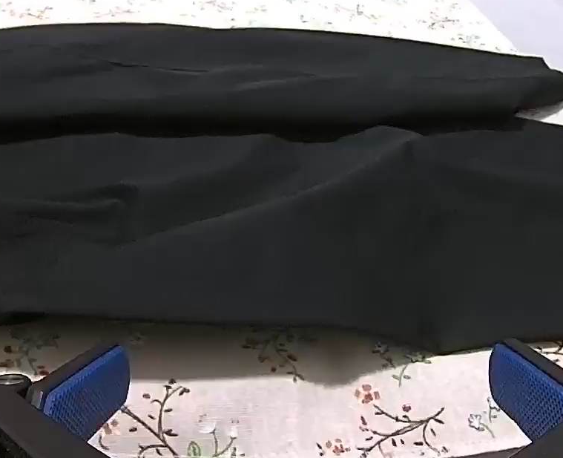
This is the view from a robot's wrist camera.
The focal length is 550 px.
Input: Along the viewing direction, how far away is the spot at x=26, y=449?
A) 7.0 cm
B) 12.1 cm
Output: A
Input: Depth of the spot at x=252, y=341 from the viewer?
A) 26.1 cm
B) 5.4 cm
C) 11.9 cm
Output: A
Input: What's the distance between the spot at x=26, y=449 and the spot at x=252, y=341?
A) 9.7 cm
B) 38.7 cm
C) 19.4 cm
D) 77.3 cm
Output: C
